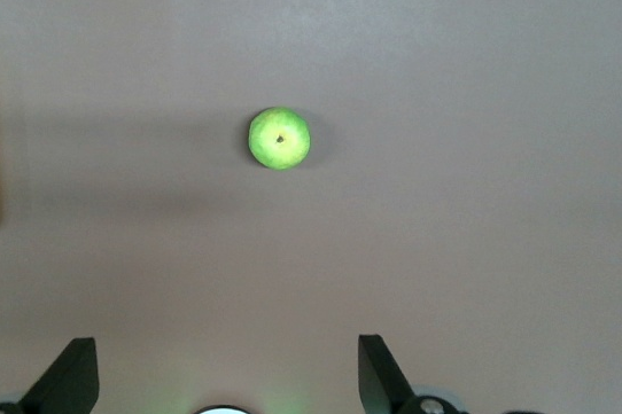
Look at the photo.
EE vertical move in image to aim at the apple = up
the apple lateral position vs fingertips (centimetres; positive means left) = -4
fingertips to the apple along approach axis (centimetres) = 38
